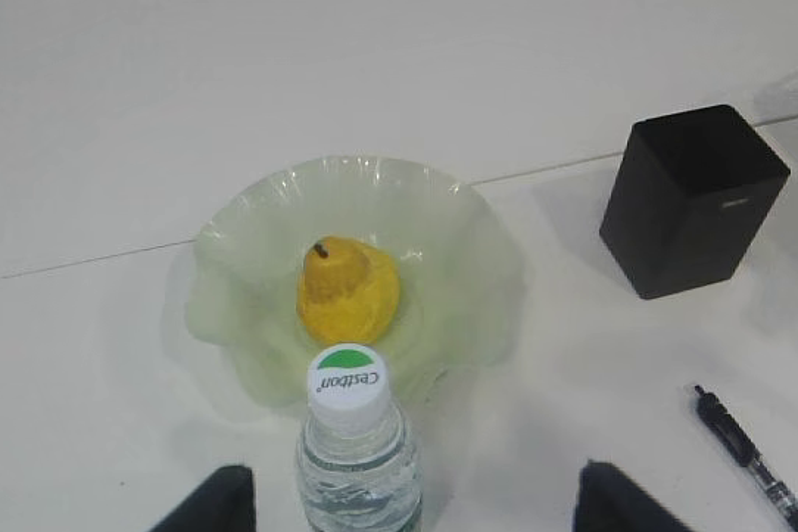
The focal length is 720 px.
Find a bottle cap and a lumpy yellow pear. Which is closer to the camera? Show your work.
Bottle cap: pixel (349, 386), depth ≈ 27.1 cm
Lumpy yellow pear: pixel (349, 283), depth ≈ 44.3 cm
Depths: 27.1 < 44.3
Answer: bottle cap
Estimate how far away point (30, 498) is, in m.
0.43
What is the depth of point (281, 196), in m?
0.52
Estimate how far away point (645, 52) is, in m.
0.70
